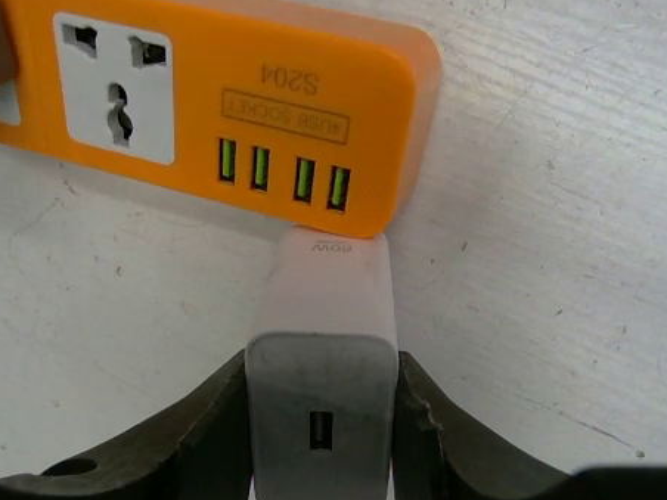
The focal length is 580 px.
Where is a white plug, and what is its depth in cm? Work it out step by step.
Pixel: (322, 354)
Edge pixels: (247, 372), (397, 372)
Apparent span = 397 - 247 = 150 px
True span ~ 3.2 cm
Depth = focal length * true span / apparent span = 580 * 3.2 / 150 = 12.4 cm
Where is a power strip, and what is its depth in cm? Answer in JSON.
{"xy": [272, 106], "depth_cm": 13.9}
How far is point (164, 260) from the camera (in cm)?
20.1
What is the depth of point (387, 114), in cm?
13.3
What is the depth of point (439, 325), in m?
0.184
